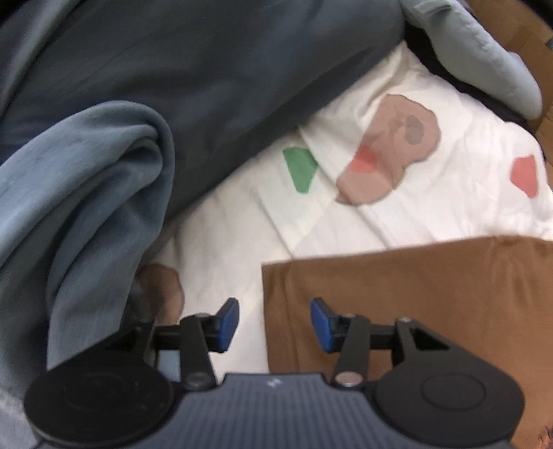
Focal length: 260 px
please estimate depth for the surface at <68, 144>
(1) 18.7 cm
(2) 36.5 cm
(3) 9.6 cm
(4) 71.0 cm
(3)

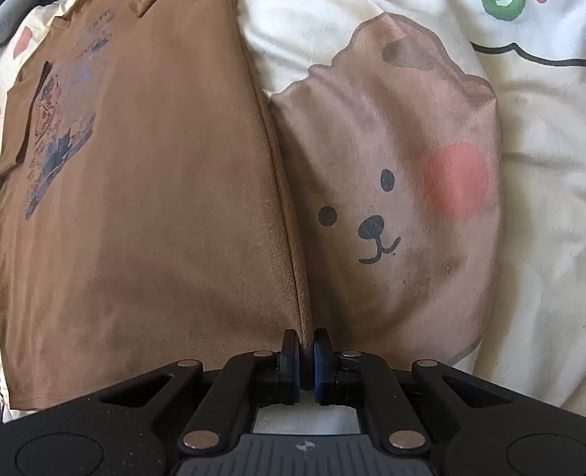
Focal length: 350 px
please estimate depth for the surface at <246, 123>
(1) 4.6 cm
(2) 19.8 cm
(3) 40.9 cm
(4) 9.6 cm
(2)

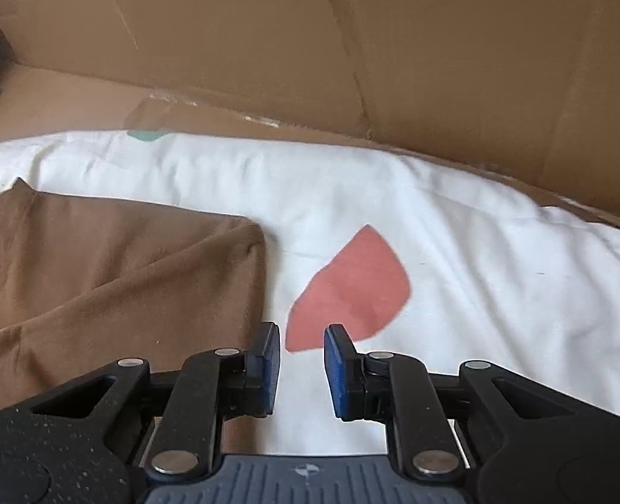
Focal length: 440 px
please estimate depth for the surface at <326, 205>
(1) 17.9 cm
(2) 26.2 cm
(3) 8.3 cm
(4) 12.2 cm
(2)

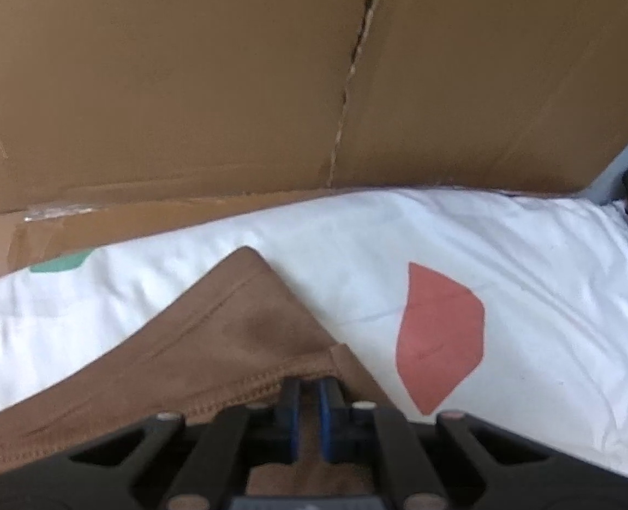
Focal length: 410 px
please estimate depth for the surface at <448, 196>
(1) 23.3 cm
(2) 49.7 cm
(1)

